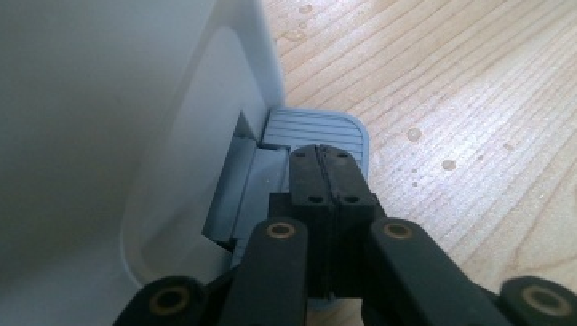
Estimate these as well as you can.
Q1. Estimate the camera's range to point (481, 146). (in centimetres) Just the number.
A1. 12.3

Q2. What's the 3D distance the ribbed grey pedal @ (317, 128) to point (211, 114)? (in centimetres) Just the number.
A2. 4.0

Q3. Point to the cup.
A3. Cup not found

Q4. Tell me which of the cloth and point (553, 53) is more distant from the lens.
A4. Not in view

